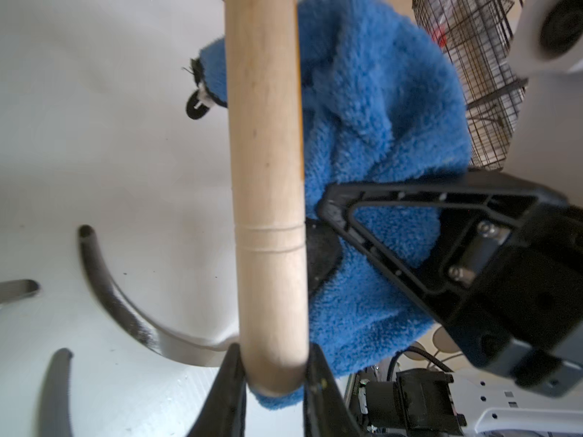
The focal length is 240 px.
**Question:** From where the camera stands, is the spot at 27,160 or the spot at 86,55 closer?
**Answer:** spot at 27,160

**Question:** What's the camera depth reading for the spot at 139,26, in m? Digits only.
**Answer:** 0.261

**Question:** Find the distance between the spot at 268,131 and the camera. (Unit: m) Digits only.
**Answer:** 0.068

